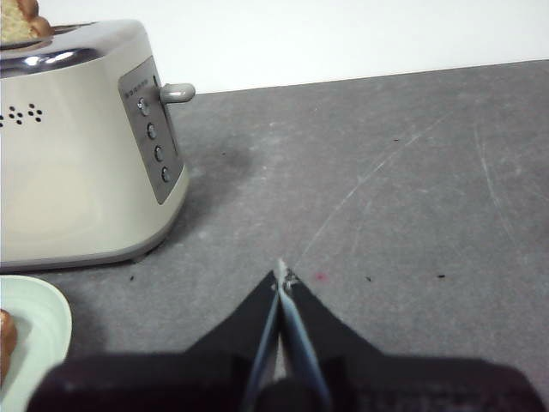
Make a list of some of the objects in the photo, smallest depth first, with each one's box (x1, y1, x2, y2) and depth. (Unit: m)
cream toaster: [0, 21, 195, 273]; 0.286 m
light green plate: [0, 276, 72, 412]; 0.289 m

